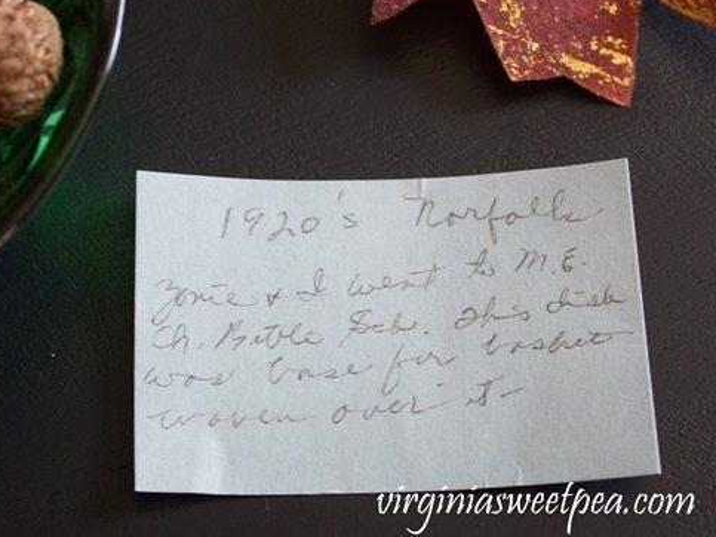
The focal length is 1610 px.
Question: Check: the handwritten note at pixel (389, 334) nearer than 20 in to camera?
[1] No [2] Yes
Answer: 2

Question: Along the viewing direction, how far away is pixel (543, 353)?
[1] 11.4 in [2] 40.1 in [3] 17.3 in [4] 26.3 in
Answer: 1

Question: Find the distance between the handwritten note at pixel (389, 334) and pixel (515, 80).
[1] 2.1 in [2] 1.0 in
Answer: 1

Question: I want to know how far pixel (492, 91) is from the camera.
[1] 12.0 in [2] 6.9 in
Answer: 1

Question: What's the depth of pixel (515, 80) in this frame?
[1] 11.9 in [2] 23.2 in
Answer: 1

Question: How far does the camera sit from pixel (312, 177)?
[1] 6.1 in [2] 3.2 in [3] 1.7 in [4] 11.8 in
Answer: 4

